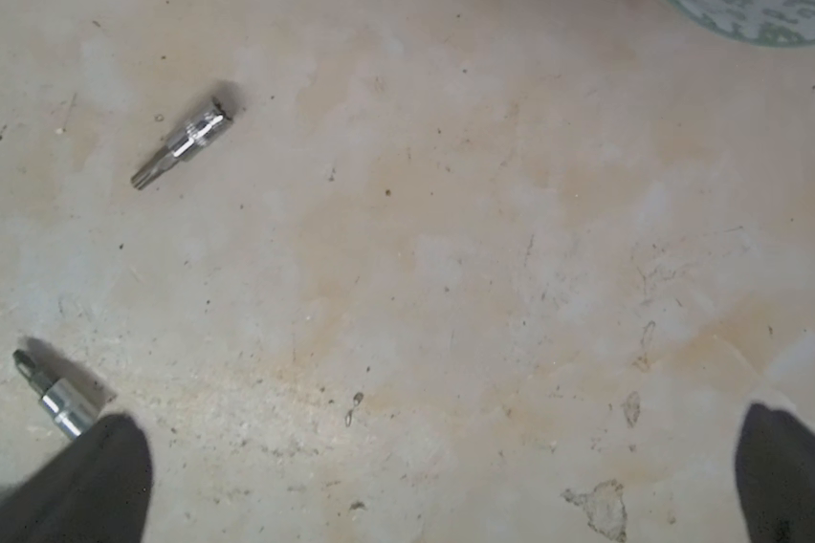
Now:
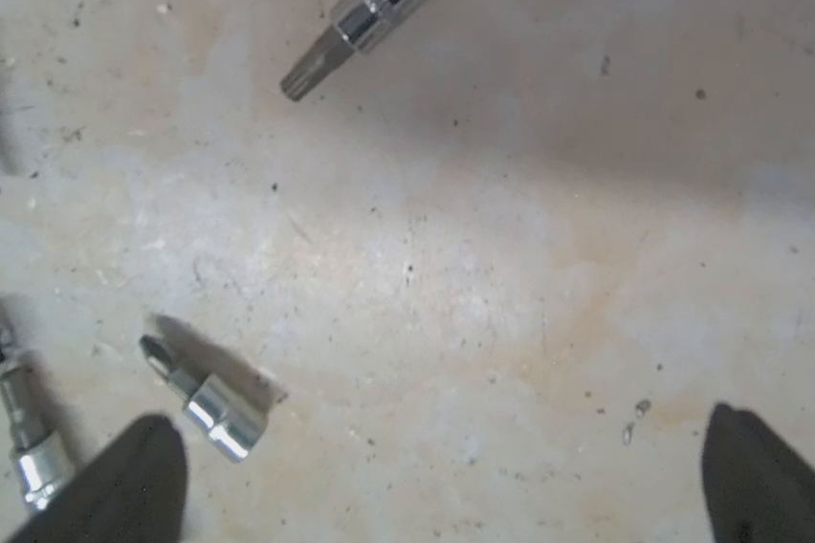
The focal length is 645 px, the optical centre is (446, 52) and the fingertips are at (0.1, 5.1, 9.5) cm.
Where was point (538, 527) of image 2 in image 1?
[288, 492]
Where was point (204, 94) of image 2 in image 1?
[80, 185]
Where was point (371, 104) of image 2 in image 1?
[189, 194]
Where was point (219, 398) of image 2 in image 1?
[65, 393]
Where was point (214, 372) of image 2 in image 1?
[64, 377]
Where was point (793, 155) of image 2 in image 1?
[442, 230]
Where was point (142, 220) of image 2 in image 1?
[25, 268]
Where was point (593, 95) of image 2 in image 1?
[325, 191]
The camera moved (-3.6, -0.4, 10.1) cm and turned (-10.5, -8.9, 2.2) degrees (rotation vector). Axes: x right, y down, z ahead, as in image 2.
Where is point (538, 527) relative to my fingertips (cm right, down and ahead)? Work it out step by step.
In image 1: (288, 492)
Lens distortion: small
With the camera's turn undone = (288, 492) rotated by (10.5, 8.9, -2.2) degrees = (414, 332)
Shift in y = 332 - 527 = -195 px
Pixels from centre = 332 - 52 = 280 px
Depth = (focal length * move down - pixels from centre * move ahead) / shift = (645 * (-0.4) - 280 * 10.1) / (-195) = (-258 - 2828) / (-195) = -3086 / (-195) = 15.8 cm
Right of the camera ≈ 2.2 cm
Down from the camera ≈ 10.8 cm
Offset = (right, down, depth) - fingertips = (2.2, 10.8, 15.8) - (0.1, 5.1, 9.5) = (2.1, 5.7, 6.3) cm
Between the fingers? no
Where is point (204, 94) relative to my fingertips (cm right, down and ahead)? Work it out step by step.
In image 1: (80, 185)
Lens distortion: small, but non-square pixels can throw off triangulation
Depth by eye ≈ 13.4 cm
Right of the camera = (x - centre x) * depth / focal length = (204 - 446) * 13.4 / 645 = -5.0 cm
Down from the camera = (y - centre y) * depth / focal length = (94 - 52) * 13.4 / 645 = 0.9 cm
Offset = (right, down, depth) - fingertips = (-5.0, 0.9, 13.4) - (0.1, 5.1, 9.5) = (-5.1, -4.2, 3.9) cm
Between the fingers? no
